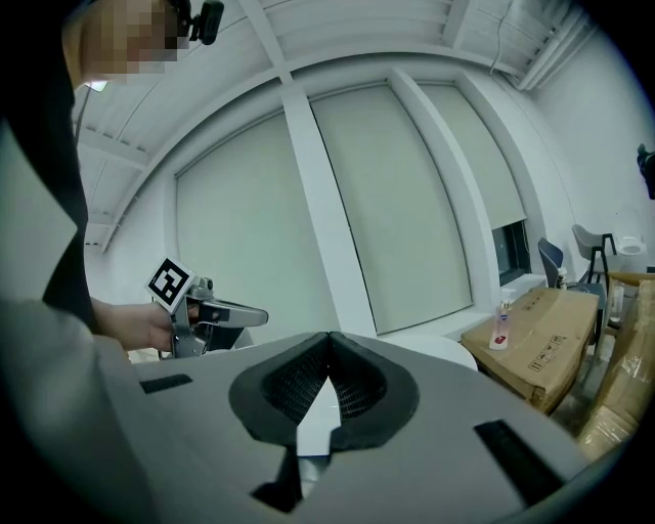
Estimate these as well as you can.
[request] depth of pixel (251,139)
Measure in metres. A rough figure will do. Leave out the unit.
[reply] 1.20
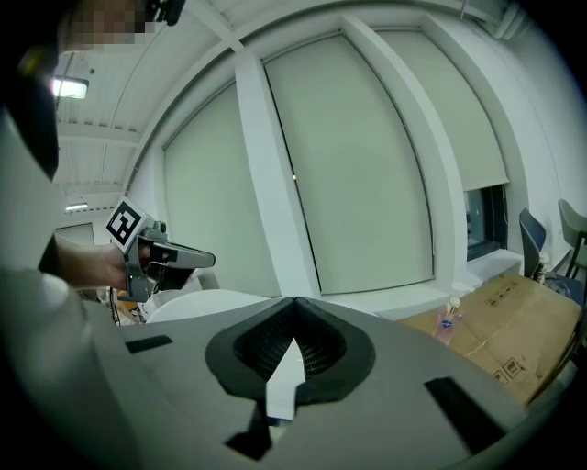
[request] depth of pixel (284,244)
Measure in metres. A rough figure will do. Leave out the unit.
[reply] 0.81
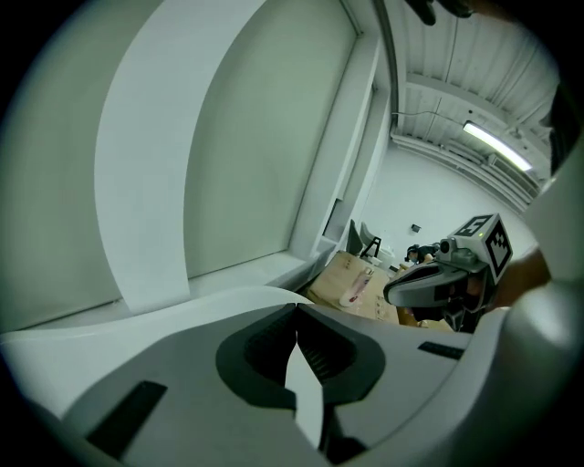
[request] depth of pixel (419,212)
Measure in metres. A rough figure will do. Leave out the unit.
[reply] 2.27
